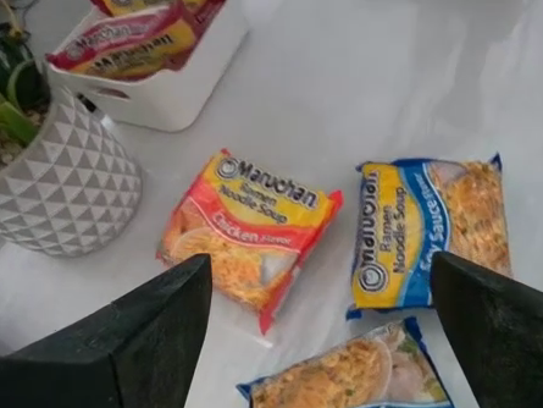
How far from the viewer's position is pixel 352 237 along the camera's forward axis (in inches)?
12.78

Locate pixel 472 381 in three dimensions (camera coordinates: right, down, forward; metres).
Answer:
(0.047, 0.041, 0.088)

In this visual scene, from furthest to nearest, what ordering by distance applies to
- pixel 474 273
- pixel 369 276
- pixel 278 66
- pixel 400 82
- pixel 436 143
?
pixel 278 66 → pixel 400 82 → pixel 436 143 → pixel 369 276 → pixel 474 273

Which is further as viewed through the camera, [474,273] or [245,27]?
[245,27]

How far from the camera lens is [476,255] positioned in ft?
0.850

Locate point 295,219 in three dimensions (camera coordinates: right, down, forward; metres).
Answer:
(0.020, 0.012, 0.312)

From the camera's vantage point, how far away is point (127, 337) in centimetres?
6.3

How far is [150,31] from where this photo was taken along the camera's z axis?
359 mm

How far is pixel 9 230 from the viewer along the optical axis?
1.054ft

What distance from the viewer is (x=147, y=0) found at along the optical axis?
411mm

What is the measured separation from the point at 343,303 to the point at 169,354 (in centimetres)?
24.3

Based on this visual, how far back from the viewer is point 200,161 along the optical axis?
403 mm

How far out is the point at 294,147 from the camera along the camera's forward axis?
38.4cm

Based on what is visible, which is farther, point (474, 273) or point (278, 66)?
point (278, 66)

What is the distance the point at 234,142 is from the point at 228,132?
0.052ft

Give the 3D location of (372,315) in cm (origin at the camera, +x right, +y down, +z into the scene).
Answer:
(7.6, 8.4, 29.2)

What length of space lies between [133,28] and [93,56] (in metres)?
0.047

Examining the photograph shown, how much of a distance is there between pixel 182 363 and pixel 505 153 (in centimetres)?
33.4

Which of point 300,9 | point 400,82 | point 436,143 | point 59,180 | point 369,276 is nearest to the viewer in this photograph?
point 369,276

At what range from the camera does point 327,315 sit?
0.986 feet

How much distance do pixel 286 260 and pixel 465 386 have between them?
14.8 centimetres

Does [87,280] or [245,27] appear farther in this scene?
[245,27]

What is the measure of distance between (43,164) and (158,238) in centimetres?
11.7
